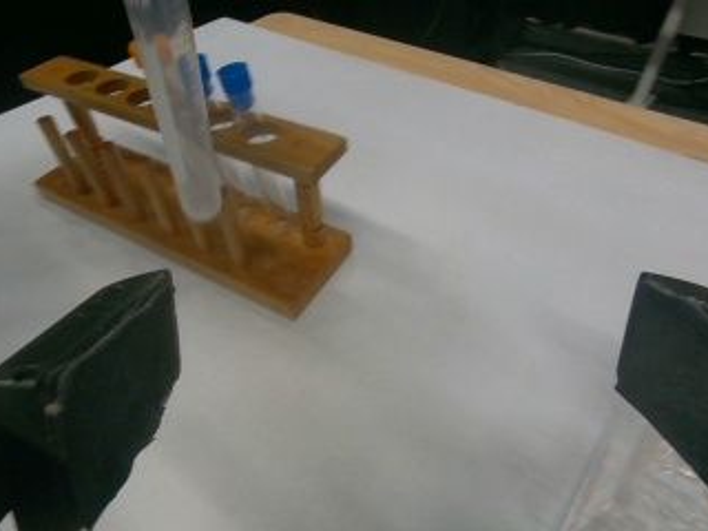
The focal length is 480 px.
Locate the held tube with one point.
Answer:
(180,113)

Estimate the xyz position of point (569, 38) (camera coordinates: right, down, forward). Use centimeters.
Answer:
(87.6, -92.1, 194.9)

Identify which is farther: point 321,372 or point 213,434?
point 321,372

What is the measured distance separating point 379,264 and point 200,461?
0.155 m

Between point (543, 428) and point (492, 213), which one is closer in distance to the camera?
point (543, 428)

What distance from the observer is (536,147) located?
15.47 inches

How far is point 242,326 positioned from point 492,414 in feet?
0.477

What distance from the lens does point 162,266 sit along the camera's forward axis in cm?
31.4

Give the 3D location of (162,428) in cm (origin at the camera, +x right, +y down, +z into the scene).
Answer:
(-9.6, 8.1, 23.8)

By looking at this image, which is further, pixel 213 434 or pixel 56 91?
pixel 56 91

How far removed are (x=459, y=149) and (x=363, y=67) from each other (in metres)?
0.172

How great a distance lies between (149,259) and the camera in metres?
0.319

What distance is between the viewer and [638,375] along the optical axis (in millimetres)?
83

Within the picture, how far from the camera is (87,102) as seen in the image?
30.4cm

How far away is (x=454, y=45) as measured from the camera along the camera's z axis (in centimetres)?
156.5

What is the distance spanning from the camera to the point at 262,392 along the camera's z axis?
25.1 cm

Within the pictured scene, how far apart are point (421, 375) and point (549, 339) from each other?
0.076 meters

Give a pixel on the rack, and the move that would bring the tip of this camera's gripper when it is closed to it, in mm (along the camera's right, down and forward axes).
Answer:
[231, 271], offset (-82, -5, 179)

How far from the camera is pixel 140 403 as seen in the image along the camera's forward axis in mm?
71
